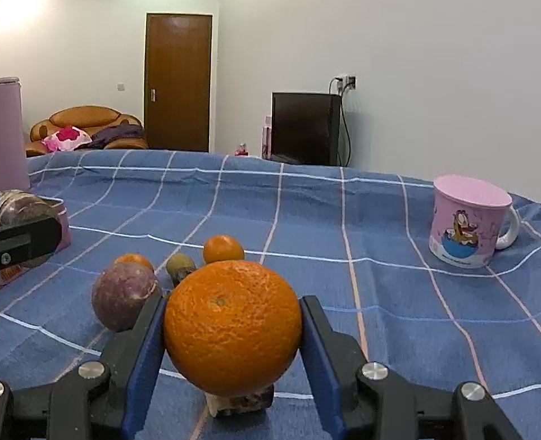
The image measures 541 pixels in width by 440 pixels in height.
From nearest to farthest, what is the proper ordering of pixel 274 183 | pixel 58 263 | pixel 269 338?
pixel 269 338 < pixel 58 263 < pixel 274 183

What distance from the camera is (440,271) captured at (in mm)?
341

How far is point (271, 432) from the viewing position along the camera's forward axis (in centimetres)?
15.2

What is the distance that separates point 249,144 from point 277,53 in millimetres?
1017

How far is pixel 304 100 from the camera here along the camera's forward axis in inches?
74.27

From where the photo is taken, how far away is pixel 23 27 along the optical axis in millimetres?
3080

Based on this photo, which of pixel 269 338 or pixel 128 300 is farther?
pixel 128 300

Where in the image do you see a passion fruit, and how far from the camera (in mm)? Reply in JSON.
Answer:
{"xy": [123, 297], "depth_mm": 199}

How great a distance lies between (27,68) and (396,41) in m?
4.30

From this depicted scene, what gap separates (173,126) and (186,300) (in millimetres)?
4622

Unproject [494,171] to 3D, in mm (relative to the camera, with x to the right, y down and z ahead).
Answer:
(753, -154, 967)

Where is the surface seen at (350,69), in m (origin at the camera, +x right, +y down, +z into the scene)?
(0.443, -0.795, 1.689)

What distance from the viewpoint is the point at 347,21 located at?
163.1 centimetres

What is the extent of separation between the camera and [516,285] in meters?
0.30

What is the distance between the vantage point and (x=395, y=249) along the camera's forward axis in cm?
38.6

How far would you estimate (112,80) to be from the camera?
3.83m

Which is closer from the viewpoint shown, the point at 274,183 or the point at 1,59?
the point at 274,183

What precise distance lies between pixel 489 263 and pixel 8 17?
17.075ft

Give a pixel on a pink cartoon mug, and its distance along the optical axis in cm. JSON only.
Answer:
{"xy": [471, 222], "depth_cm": 33.3}
